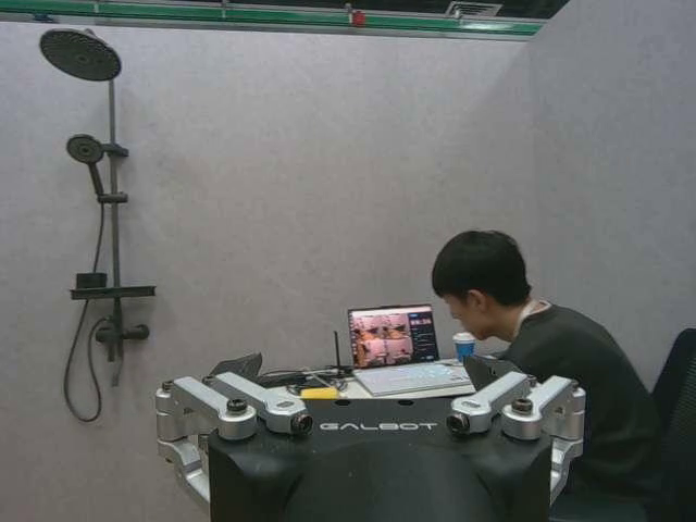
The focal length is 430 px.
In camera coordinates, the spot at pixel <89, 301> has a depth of 165 centimetres.
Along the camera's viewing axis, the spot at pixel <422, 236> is 188 centimetres out.
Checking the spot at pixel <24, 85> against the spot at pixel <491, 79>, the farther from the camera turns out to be the spot at pixel <491, 79>.
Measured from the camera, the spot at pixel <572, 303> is 173 centimetres away.
